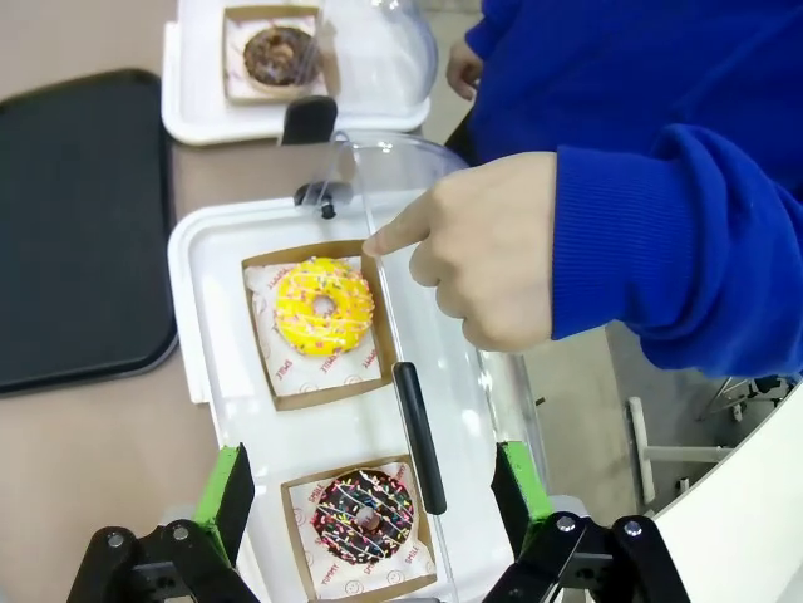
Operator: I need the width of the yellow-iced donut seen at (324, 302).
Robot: My estimate is 0.089 m.
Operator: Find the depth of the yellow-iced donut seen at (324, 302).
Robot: It's roughly 0.436 m from the lens.
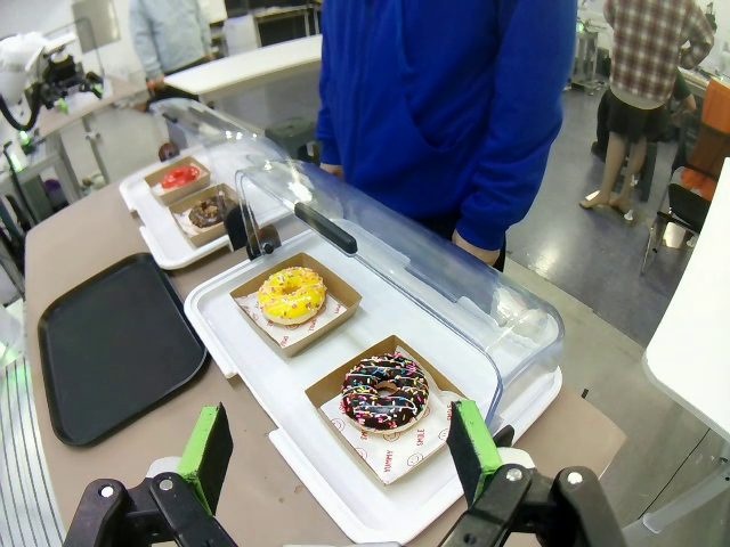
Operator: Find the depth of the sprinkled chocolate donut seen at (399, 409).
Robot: It's roughly 0.411 m from the lens.
